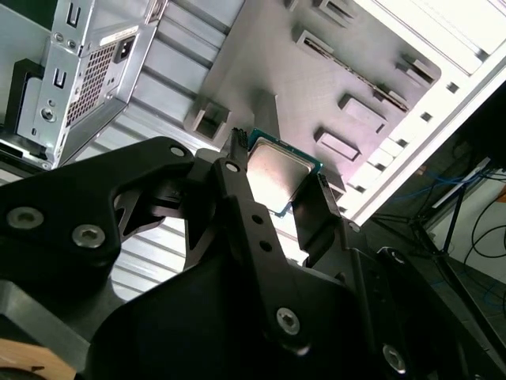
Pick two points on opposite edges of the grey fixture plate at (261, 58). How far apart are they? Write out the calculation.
Physical size ≈ 21.5 cm
Edge pixels: (230, 33), (400, 120)
Size in pixels = √((400 − 230)² + (120 − 33)²) = 191 px
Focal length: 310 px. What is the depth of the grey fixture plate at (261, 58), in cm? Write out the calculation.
Depth = focal length × physical size ÷ size in pixels = 310 × 21.5 ÷ 191 = 34.9 cm
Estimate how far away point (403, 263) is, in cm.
11.4
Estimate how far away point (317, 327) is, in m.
0.072
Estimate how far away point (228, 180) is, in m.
0.102
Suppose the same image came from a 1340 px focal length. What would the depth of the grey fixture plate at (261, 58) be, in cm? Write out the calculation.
Depth = focal length × physical size ÷ size in pixels = 1340 × 21.5 ÷ 191 = 150.8 cm
